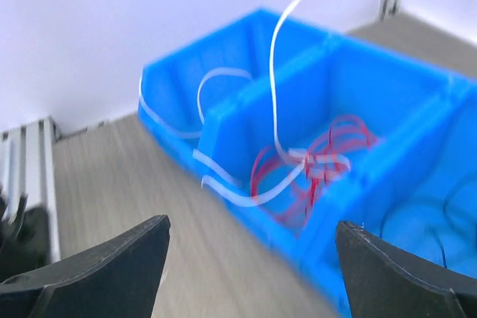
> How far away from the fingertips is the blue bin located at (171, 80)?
0.330 m.
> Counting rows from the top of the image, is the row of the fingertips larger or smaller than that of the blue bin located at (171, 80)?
Larger.
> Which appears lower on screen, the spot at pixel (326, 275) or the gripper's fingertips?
The spot at pixel (326, 275).
